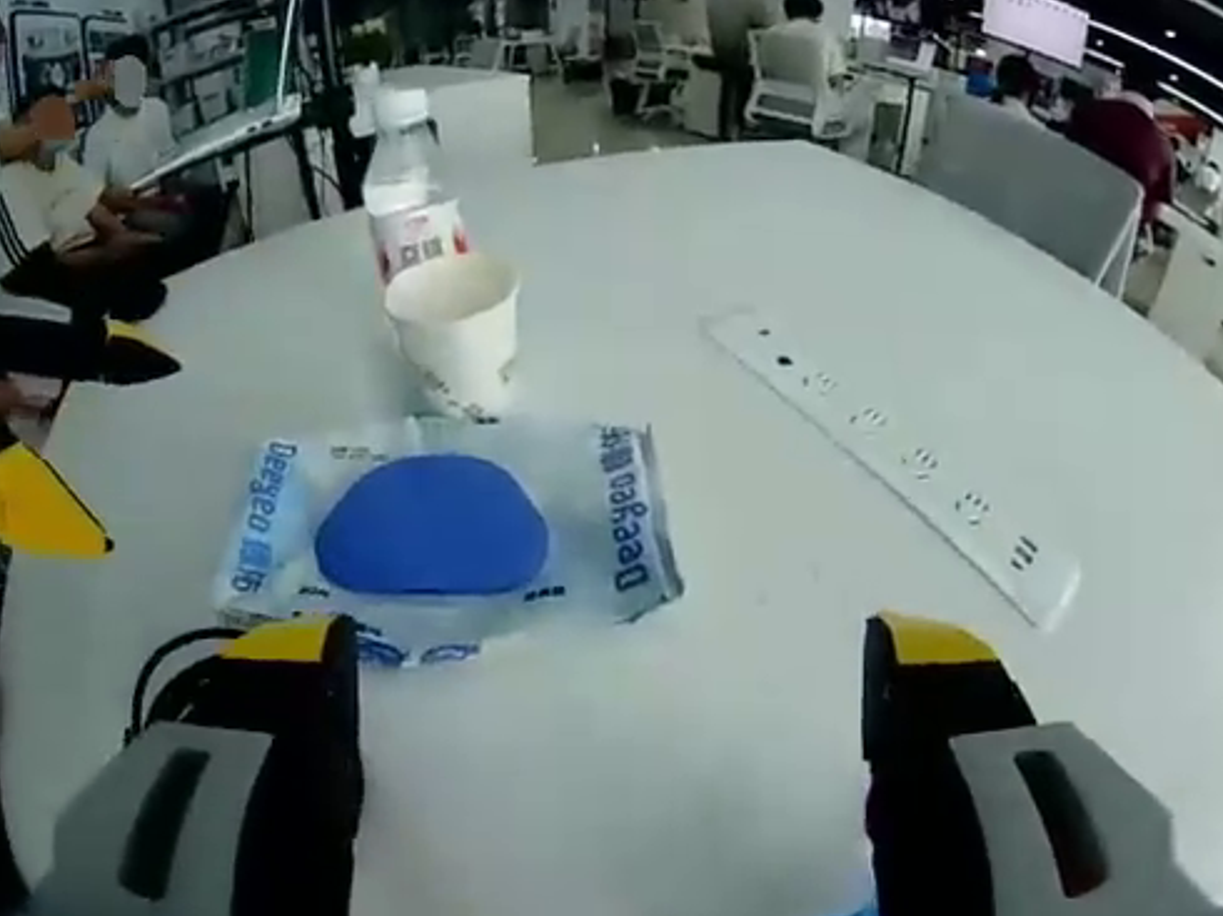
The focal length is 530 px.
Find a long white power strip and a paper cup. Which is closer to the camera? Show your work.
Long white power strip: pixel (1034, 572), depth ≈ 20.4 cm
Paper cup: pixel (450, 305), depth ≈ 28.5 cm
Compare the depths: 20.4 < 28.5
Closer: long white power strip
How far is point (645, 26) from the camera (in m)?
4.17
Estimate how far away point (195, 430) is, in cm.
29.9
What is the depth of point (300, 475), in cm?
25.0
